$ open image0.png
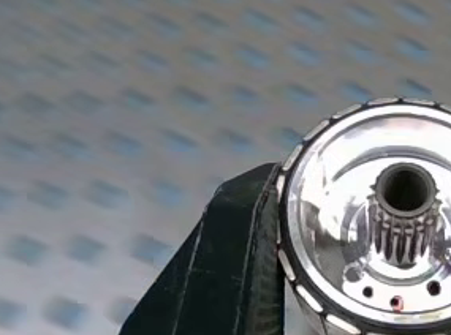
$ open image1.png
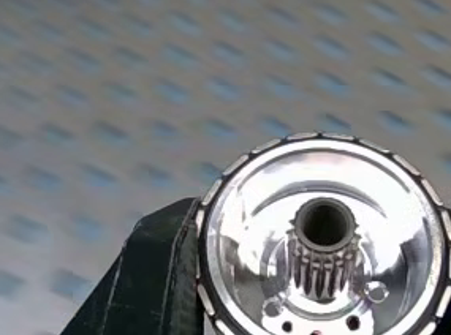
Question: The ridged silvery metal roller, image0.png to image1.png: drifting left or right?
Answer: left

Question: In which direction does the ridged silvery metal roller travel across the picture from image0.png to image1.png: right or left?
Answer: left

